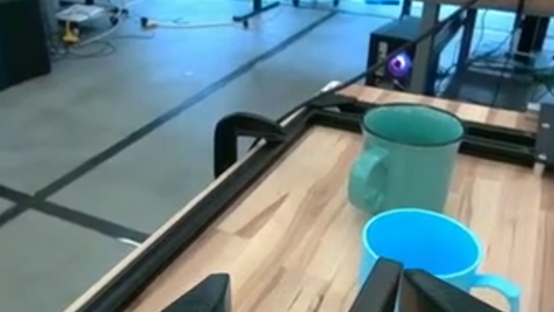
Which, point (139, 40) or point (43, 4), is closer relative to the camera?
point (43, 4)

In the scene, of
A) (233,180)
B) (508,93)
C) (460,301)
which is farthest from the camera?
(508,93)

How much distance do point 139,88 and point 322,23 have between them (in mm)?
1993

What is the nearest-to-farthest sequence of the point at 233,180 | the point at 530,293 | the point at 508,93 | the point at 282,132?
the point at 530,293 → the point at 233,180 → the point at 282,132 → the point at 508,93

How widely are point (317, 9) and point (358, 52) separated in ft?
4.133

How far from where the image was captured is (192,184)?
7.545 feet

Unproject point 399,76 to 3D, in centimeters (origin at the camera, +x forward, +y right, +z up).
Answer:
(257.4, 57.7, 36.9)

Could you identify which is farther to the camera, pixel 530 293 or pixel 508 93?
pixel 508 93

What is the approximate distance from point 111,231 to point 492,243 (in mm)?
1667

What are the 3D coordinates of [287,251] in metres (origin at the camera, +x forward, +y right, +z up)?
(0.530, 0.010, -0.096)

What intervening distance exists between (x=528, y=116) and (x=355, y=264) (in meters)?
0.473

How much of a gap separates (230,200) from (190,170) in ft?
6.012

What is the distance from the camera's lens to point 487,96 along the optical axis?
2750 millimetres

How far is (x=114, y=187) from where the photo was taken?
2256 millimetres

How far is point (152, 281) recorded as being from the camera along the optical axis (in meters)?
0.481

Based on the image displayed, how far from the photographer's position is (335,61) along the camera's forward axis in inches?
149.82

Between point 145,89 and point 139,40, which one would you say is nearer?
point 145,89

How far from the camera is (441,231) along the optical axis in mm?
424

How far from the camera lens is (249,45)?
4.101 metres

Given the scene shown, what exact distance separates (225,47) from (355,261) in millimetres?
3670

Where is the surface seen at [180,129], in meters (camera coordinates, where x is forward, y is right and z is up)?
(2.775, -0.500, 0.133)

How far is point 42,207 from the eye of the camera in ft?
6.929

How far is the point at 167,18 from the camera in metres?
4.706
